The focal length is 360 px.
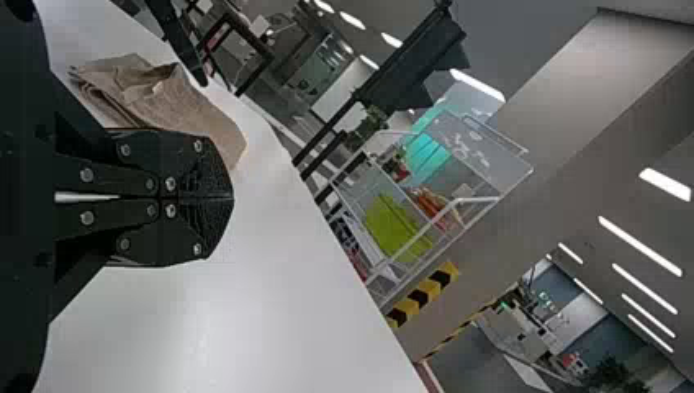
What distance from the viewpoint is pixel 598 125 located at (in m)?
2.050

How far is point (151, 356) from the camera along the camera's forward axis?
0.776ft

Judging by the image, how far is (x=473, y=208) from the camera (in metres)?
2.221

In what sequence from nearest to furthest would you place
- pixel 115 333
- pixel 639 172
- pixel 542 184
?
pixel 115 333, pixel 542 184, pixel 639 172

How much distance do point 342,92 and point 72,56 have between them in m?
8.656

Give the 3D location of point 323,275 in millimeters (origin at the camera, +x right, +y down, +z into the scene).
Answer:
(-45, 125, 548)

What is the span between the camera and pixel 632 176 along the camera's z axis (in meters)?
2.473

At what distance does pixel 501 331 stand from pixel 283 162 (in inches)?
258.58

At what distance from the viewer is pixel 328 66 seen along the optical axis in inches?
338.55

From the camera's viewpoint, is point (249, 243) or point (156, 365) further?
point (249, 243)

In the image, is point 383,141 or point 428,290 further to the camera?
point 383,141

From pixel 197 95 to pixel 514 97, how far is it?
244.4cm

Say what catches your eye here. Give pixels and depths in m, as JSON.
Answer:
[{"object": "towel", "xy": [180, 103], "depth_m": 0.511}]

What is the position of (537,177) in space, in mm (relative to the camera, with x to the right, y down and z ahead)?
(1118, -104, 2133)

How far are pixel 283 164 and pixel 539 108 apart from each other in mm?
2081

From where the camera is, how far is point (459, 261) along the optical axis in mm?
2247

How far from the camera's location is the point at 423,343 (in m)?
2.659

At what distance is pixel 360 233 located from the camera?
2.382 metres
